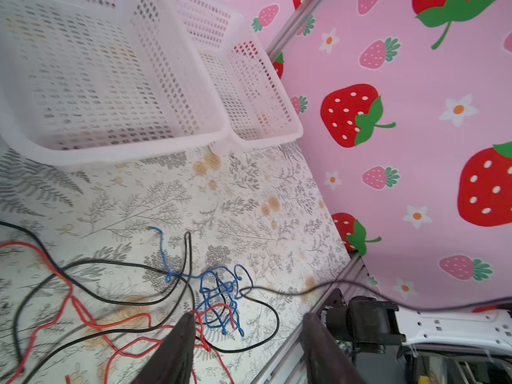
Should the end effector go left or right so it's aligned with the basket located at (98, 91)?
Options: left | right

left

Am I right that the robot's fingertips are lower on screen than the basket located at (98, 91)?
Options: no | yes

yes

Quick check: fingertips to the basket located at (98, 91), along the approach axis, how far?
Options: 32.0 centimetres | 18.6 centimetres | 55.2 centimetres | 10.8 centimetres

32.0 centimetres

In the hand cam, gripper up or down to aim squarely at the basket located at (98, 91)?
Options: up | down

up

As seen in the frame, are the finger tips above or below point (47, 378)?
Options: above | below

above

